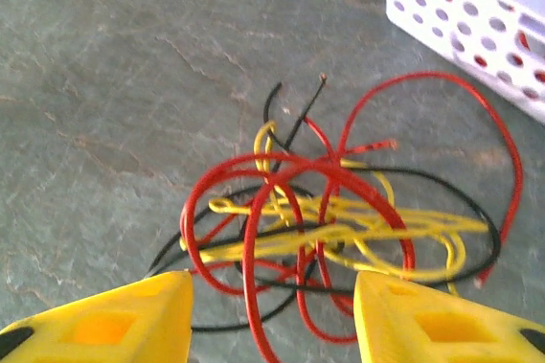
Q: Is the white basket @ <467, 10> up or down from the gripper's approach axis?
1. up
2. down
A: 1. up
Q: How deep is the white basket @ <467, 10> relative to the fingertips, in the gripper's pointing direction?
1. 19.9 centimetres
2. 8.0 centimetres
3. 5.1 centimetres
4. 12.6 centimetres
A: 4. 12.6 centimetres
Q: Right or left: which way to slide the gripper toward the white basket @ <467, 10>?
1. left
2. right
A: 2. right
